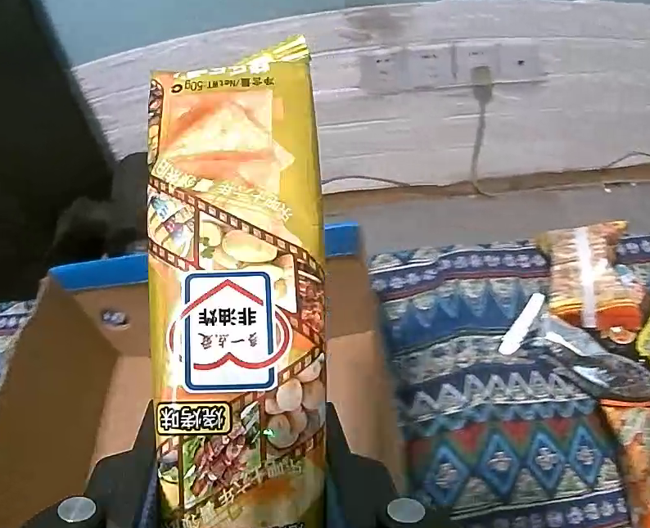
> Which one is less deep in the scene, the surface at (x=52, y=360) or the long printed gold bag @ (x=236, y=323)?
The long printed gold bag @ (x=236, y=323)
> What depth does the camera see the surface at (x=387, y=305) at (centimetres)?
39.8 centimeters
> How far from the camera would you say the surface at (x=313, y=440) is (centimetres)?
9.2 centimeters
